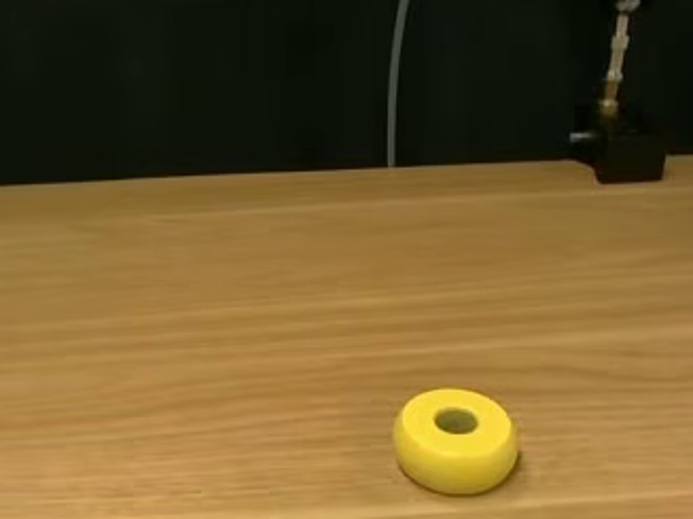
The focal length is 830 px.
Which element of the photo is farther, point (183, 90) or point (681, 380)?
point (183, 90)

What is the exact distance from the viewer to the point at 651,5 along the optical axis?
721 mm

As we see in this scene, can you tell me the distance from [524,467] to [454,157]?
44.5 centimetres

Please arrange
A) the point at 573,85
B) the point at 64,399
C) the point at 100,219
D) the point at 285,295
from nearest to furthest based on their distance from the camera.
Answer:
the point at 64,399 < the point at 285,295 < the point at 100,219 < the point at 573,85

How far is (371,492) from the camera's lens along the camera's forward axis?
316mm

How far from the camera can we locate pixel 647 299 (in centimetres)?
45.3

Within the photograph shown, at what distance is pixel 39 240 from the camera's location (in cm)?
50.9

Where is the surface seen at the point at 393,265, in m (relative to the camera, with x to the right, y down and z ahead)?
(0.026, 0.004, 0.485)

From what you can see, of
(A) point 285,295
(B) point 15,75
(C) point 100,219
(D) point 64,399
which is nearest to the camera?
(D) point 64,399

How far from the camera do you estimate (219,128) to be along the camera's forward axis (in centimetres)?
70.3

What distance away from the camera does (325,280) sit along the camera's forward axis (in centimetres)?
46.8

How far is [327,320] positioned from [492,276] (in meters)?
0.10

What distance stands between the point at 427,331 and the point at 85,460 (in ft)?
0.59

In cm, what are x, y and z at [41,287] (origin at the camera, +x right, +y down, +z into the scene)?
(-17.2, 1.6, 45.6)

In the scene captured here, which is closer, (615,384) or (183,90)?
(615,384)

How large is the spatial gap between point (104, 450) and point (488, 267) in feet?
0.81

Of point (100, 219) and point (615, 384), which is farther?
point (100, 219)

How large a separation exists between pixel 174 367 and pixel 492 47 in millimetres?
431

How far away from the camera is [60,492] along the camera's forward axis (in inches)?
12.20

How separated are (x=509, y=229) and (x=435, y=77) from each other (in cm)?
22.2

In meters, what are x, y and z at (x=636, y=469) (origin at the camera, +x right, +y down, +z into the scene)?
(0.114, 0.083, 0.331)

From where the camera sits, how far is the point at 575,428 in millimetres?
354

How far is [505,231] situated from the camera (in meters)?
0.53
